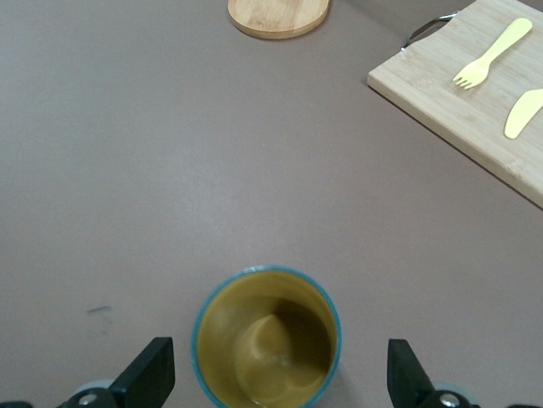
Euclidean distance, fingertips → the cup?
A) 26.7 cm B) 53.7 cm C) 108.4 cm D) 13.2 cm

D

